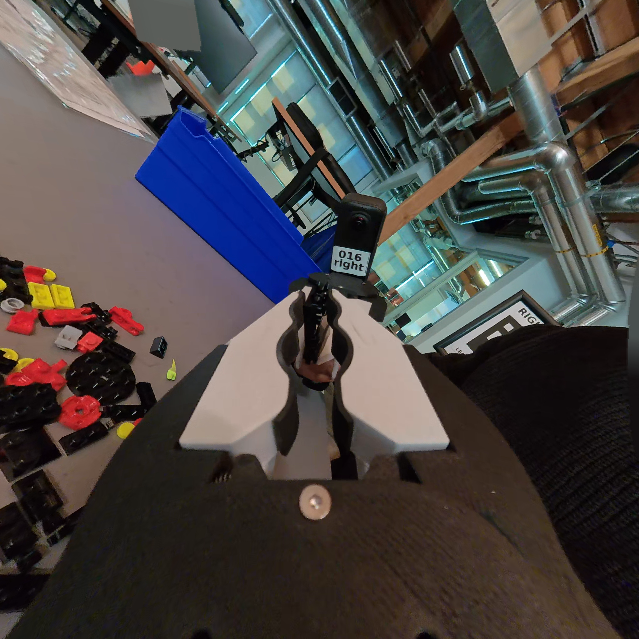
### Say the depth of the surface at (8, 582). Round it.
Approximately 8cm.

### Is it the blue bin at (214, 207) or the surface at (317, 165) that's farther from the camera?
The surface at (317, 165).

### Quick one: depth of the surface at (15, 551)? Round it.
About 9cm.

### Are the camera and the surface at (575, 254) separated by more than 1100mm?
Yep

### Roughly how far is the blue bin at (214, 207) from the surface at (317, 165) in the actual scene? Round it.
My estimate is 136cm.

